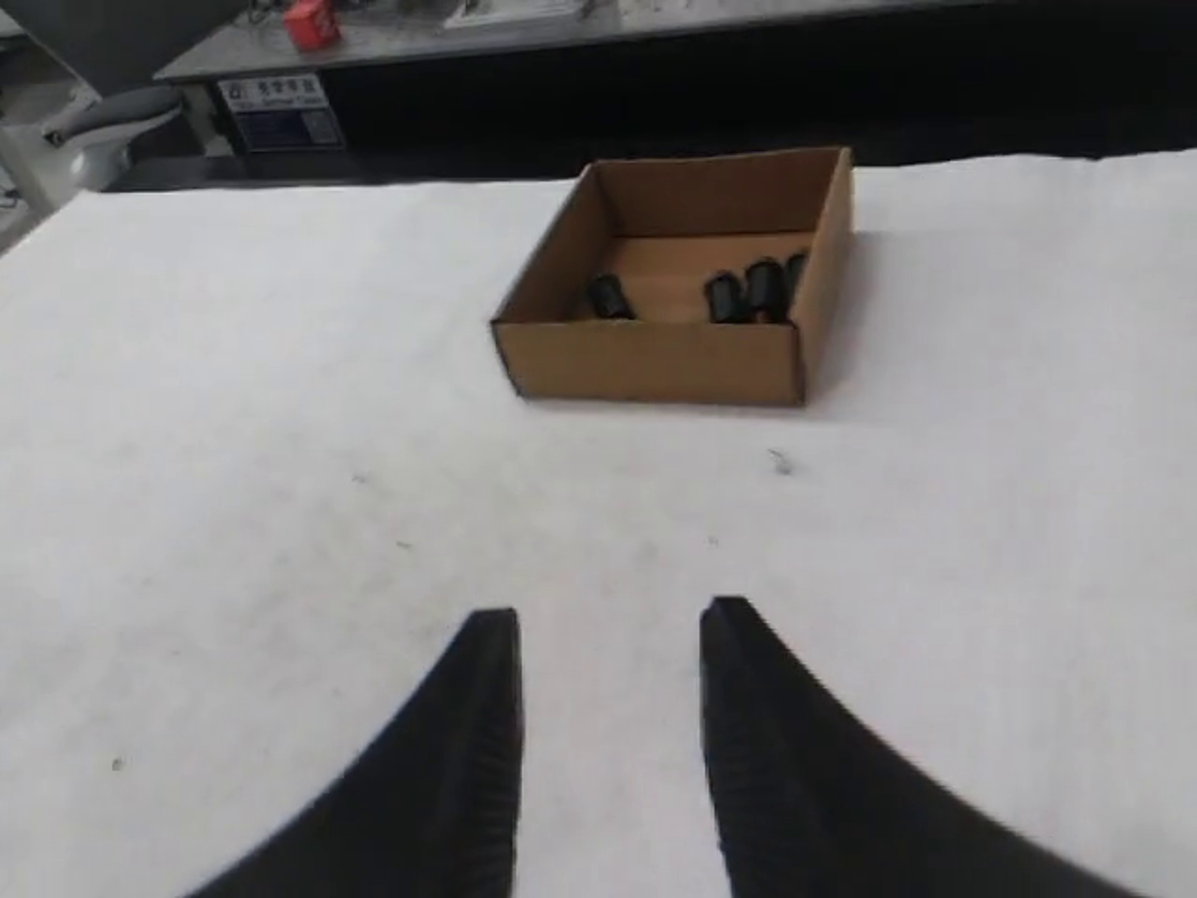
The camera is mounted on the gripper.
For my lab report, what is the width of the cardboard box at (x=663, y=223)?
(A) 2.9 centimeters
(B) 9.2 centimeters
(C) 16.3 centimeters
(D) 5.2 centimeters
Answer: C
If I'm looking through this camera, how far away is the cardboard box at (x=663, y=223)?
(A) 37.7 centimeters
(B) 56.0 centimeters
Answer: B
